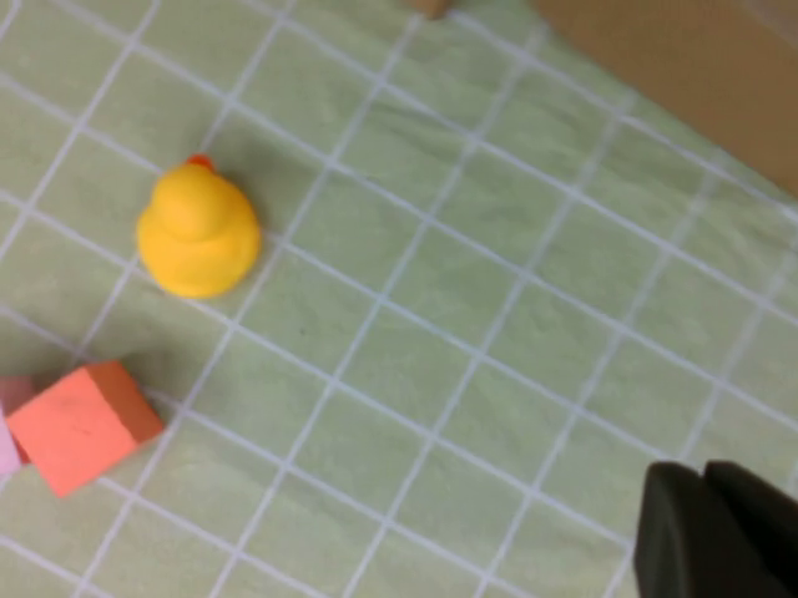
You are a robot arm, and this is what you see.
To move the brown box at pixel 716,61 farther from the middle of the picture, which way would it have to go, right or left?

right

If you cut the photo in half but wanted to keep the duck, which half would you keep, left or right?

left

